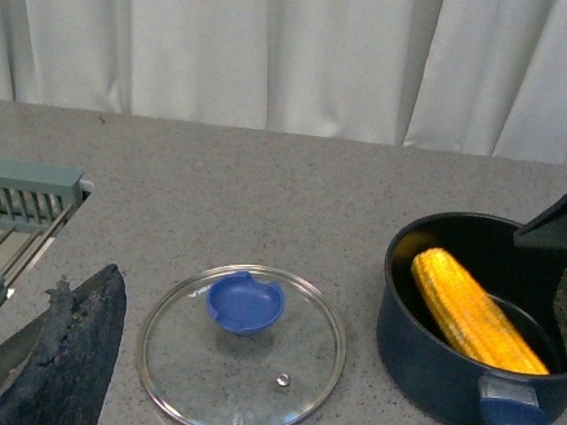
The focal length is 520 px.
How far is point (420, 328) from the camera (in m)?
0.345
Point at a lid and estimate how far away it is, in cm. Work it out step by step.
Location: (225, 383)
Edge pixels: (138, 352), (345, 352)
Apparent size = 345 - 138 = 207 px
True size ≈ 16.5 cm
Distance from the camera = focal length · true size / apparent size = 520 · 16.5 / 207 = 41.4 cm
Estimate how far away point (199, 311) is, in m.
0.449
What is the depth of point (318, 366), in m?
0.409
